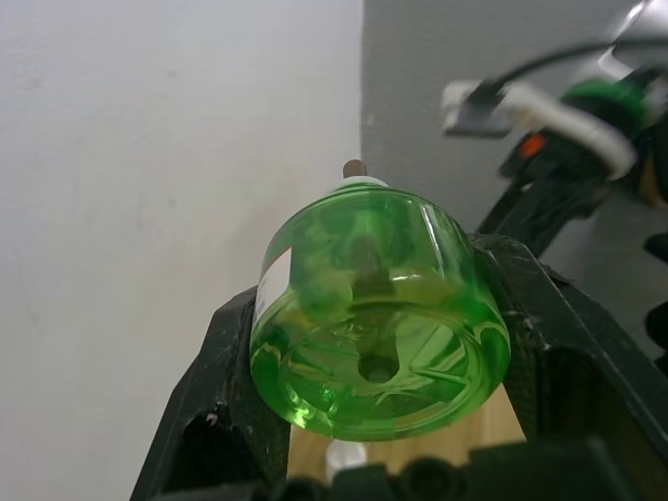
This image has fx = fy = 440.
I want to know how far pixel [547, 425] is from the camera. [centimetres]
6.5 cm
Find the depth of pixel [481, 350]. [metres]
0.072 m
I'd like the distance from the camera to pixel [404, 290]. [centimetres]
6.6 cm
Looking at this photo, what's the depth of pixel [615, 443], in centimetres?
6.4 cm
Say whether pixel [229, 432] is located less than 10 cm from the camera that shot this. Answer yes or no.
yes
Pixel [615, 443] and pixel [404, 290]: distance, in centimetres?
3.8 cm
